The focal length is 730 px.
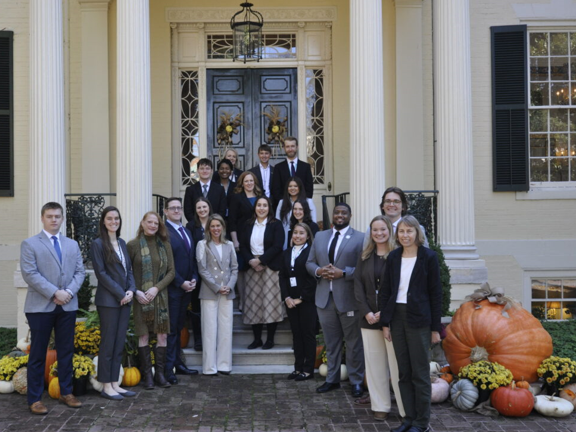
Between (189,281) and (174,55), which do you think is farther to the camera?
(174,55)

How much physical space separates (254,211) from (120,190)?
1.82m

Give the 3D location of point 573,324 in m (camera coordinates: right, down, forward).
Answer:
(4.43, 1.69, 11.50)

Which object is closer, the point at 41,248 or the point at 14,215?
the point at 41,248

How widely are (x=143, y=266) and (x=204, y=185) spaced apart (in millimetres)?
2079

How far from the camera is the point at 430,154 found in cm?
1230

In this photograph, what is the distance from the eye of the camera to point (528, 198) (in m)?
12.2

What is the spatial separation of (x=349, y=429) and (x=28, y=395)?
3.09 m

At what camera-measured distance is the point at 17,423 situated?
6.60m

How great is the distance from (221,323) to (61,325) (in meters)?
2.04

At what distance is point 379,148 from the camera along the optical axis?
959 centimetres

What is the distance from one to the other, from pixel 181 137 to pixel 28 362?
619cm

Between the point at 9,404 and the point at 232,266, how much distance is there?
281cm

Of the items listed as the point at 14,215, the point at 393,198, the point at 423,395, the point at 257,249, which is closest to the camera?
the point at 423,395

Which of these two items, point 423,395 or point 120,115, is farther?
point 120,115

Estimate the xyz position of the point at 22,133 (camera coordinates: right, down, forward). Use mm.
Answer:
(-4359, -1353, 11897)

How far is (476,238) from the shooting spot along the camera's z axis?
39.8 ft

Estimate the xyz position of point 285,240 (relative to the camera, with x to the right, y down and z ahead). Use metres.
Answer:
(-0.03, 0.29, 8.81)

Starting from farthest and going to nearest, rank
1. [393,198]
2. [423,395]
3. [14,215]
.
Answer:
[14,215] > [393,198] > [423,395]

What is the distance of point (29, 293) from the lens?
694 cm

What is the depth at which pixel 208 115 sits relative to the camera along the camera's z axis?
41.2 feet

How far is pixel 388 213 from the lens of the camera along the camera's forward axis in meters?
7.49

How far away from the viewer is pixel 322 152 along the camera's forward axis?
41.5 feet
